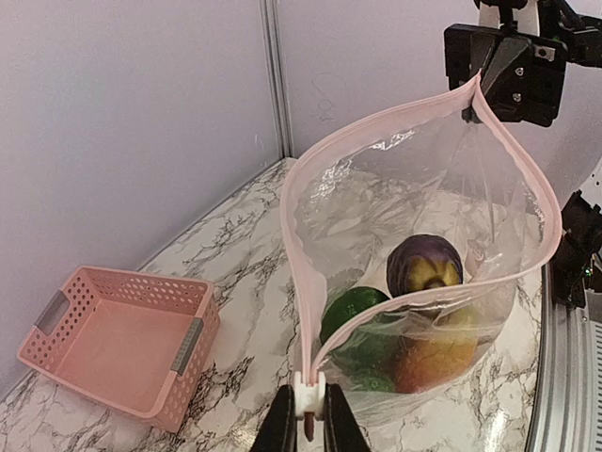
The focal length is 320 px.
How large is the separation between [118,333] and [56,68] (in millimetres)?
453

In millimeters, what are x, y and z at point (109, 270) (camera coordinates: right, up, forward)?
(-329, -64, 457)

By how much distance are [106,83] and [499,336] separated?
760 mm

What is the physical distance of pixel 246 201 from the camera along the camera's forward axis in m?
0.74

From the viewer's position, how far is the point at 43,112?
360 mm

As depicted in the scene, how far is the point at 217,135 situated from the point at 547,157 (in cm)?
77.0

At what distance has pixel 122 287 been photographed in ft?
1.56

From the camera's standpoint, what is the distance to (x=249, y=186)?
79.8cm

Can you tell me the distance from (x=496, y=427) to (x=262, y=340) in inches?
13.37

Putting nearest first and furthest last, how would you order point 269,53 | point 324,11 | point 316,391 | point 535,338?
point 316,391
point 535,338
point 324,11
point 269,53

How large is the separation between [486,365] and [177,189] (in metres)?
0.66

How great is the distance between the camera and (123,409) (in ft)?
0.89

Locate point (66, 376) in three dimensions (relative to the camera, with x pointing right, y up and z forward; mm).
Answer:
(-391, -234, 376)

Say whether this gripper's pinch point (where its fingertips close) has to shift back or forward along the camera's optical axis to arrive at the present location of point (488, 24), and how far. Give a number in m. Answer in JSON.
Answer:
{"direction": "forward", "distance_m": 0.096}

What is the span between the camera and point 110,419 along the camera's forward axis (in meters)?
0.33

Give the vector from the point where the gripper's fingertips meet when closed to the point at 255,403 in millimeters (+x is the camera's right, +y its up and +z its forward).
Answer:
(-66, -164, 267)

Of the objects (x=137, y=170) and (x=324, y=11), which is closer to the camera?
(x=137, y=170)

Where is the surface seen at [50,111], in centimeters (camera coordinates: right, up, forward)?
(-41.3, 19.4, 36.9)

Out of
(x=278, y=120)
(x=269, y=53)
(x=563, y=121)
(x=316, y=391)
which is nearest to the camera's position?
(x=316, y=391)

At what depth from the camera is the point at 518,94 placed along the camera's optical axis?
0.18 m

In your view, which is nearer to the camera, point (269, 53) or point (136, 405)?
point (136, 405)

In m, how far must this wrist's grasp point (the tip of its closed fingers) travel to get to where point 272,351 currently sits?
0.35

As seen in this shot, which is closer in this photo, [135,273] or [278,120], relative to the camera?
[135,273]

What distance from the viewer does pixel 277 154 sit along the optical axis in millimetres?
925

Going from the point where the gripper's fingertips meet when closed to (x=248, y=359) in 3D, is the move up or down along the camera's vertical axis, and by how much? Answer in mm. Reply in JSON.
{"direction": "down", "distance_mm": 123}

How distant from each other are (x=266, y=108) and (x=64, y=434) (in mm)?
860

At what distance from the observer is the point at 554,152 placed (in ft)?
1.79
